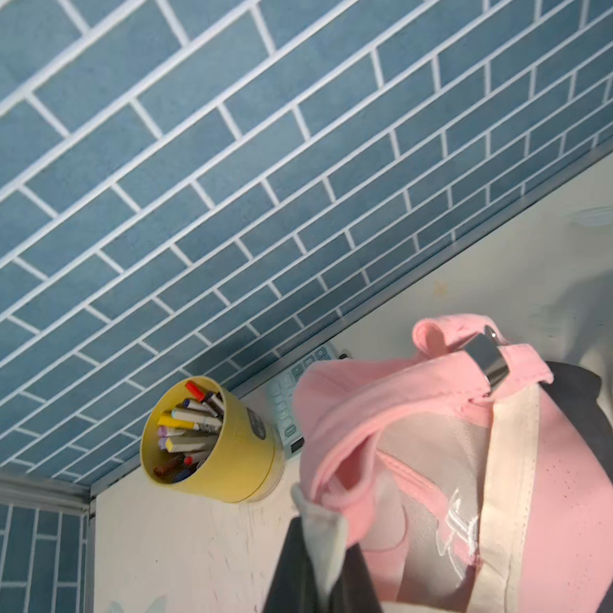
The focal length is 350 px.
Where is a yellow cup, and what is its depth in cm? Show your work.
Pixel: (240, 474)
Opposite edges: (154, 408), (267, 493)
Apparent span = √((267 − 154)² + (493 − 408)²) = 141 px
Physical span ≈ 17.2 cm
Distance from the camera = focal length × physical span / apparent span = 350 × 17.2 / 141 = 42.7 cm
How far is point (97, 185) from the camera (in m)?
0.31
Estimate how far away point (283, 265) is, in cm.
46.0
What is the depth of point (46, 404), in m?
0.43
